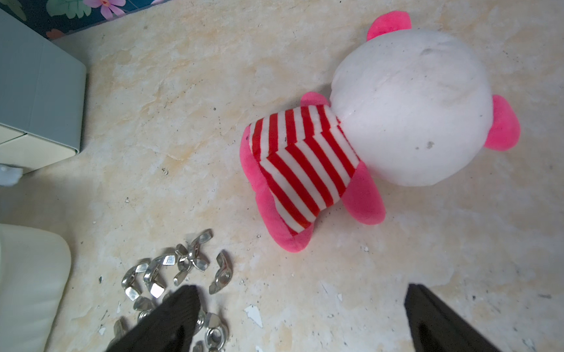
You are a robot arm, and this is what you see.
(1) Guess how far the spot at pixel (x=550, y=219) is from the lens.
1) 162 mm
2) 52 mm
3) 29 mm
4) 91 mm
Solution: 1)
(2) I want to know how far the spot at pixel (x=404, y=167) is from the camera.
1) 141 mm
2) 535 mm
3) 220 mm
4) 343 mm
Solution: 1)
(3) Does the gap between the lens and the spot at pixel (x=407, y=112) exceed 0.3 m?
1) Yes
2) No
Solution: 2)
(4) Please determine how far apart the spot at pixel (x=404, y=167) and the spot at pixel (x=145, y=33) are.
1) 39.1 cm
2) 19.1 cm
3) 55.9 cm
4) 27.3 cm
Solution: 1)
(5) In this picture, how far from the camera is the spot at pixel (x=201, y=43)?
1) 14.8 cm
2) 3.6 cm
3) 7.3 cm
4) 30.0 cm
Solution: 4)
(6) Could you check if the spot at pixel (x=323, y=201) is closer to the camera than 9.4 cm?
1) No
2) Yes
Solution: 1)
